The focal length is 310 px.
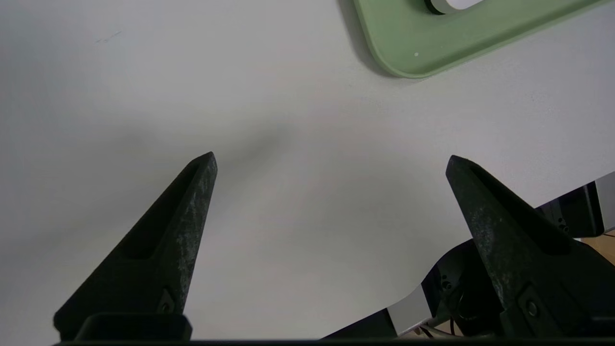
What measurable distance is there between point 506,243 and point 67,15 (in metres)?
0.246

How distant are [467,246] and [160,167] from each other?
14.26 inches

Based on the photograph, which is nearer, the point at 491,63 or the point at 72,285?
the point at 72,285

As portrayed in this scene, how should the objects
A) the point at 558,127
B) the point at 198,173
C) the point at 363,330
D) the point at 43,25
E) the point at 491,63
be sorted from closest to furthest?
1. the point at 198,173
2. the point at 43,25
3. the point at 491,63
4. the point at 558,127
5. the point at 363,330

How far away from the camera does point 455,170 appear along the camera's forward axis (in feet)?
0.387

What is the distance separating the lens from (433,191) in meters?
0.245

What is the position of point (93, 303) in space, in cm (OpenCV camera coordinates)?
(-4.5, 2.7, 6.5)

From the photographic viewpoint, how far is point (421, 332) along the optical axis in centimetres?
39.9

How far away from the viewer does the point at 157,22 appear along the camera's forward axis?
0.620 feet

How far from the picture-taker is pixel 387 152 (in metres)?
0.232

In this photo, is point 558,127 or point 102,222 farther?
point 558,127

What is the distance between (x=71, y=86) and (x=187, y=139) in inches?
2.91

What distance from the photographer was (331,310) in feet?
0.817

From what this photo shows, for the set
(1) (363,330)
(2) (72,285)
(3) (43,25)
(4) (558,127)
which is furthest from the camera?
(1) (363,330)

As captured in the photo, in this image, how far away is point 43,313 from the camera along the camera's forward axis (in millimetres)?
210

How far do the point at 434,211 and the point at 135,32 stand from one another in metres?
0.245

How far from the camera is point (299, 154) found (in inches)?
8.67

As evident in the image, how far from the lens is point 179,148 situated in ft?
0.673

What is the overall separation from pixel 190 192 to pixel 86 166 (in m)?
0.146

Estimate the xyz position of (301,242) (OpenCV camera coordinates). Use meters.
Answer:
(-0.004, 0.051, 0.233)

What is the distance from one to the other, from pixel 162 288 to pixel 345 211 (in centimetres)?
17.3

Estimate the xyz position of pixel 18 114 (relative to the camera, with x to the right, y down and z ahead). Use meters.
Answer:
(-0.174, -0.037, 0.185)

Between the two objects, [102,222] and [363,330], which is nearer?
[102,222]
